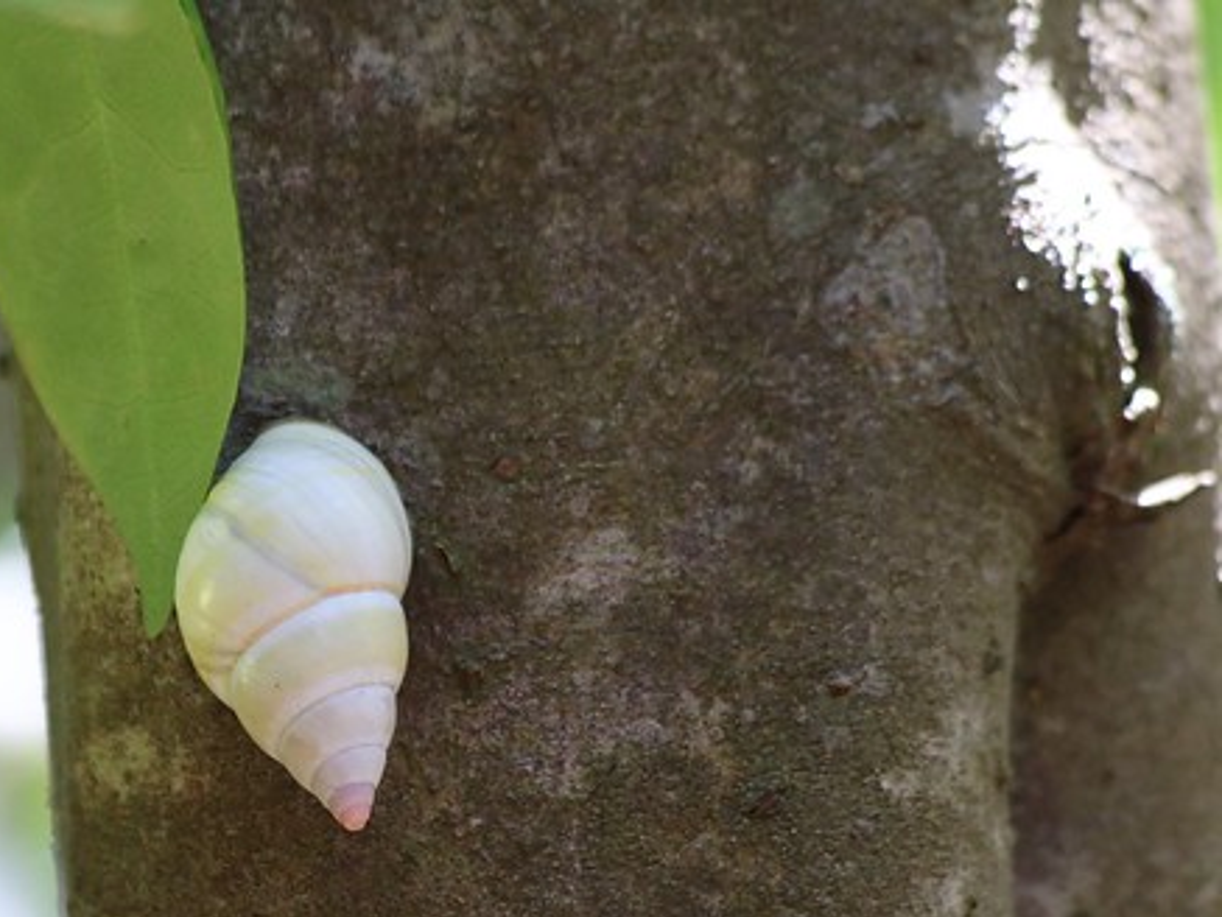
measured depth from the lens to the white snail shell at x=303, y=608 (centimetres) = 40.8
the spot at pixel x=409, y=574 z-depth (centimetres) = 41.8
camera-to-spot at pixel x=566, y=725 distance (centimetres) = 41.5
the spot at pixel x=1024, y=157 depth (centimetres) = 43.9
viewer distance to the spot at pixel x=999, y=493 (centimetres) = 43.5
